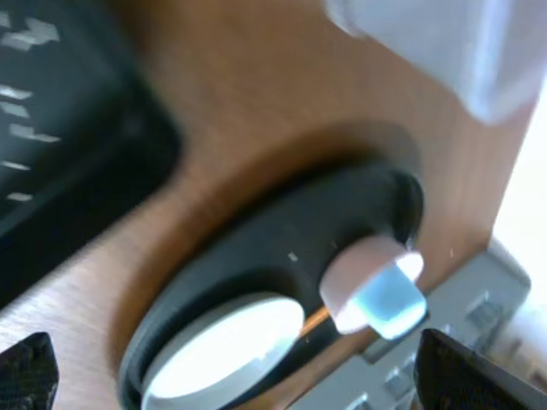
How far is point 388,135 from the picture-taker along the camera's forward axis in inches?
15.47

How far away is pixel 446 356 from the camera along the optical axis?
0.09m

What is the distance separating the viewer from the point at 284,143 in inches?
12.34

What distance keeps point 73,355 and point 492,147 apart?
1.700 ft

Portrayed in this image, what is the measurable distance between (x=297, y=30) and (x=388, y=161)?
0.20 meters

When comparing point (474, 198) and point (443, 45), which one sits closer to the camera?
point (443, 45)

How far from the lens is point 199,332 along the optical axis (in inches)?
14.85

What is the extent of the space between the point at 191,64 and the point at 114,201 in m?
0.08

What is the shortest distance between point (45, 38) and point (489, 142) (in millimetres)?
511

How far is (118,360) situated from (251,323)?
13.5 cm

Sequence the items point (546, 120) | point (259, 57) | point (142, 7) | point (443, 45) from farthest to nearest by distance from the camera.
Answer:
point (546, 120) → point (443, 45) → point (259, 57) → point (142, 7)

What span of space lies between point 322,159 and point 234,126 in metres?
0.10

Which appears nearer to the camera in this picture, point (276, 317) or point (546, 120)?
point (276, 317)

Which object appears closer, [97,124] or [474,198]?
[97,124]

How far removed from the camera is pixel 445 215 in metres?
0.61

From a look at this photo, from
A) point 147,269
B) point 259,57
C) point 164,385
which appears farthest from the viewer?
point 164,385

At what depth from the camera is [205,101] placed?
0.25 m

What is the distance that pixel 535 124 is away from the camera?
22.37 inches

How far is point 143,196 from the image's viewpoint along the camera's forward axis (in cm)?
21.0

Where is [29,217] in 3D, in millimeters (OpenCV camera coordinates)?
(-124, 7, 213)

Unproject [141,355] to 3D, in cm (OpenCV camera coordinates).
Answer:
(-11.2, 12.7, 36.2)

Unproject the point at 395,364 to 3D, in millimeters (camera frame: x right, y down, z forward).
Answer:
(208, 277, 778)

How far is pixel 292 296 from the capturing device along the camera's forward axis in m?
0.48
